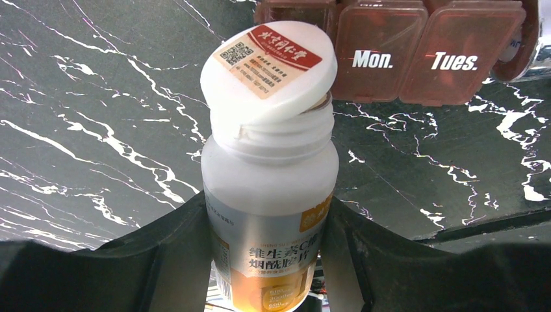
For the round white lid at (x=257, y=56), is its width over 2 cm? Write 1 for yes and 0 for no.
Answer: 1
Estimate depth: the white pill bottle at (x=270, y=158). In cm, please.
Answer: 8.0 cm
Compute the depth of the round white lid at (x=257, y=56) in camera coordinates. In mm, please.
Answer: 80 mm
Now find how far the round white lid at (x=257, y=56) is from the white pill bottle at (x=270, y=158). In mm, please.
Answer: 29 mm
